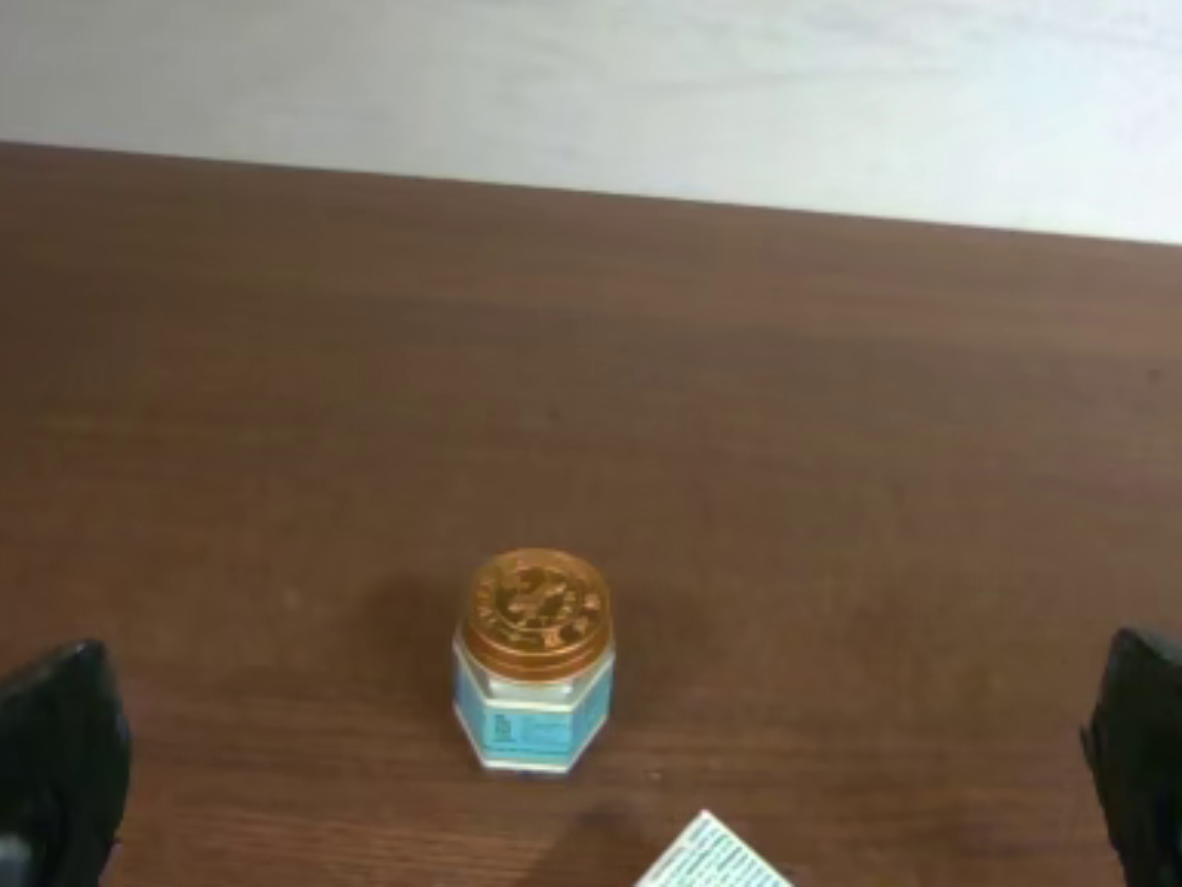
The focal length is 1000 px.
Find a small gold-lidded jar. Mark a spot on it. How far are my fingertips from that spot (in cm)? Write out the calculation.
Where the fingertips would meet: pixel (610, 690), depth ≈ 9.5 cm
Small gold-lidded jar: pixel (537, 623), depth ≈ 26.0 cm
Ahead = object depth − fingertip depth = 26.0 − 9.5 = 16.5 cm
Right of the fingertips ≈ -2.1 cm
Down from the fingertips ≈ 4.1 cm
Total distance = √(ahead² + right² + down²) = √(16.5² + (-2.1)² + 4.1²) = 17.1 cm
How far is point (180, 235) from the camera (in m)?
0.54
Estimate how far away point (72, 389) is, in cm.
41.3
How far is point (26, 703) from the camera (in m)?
0.08
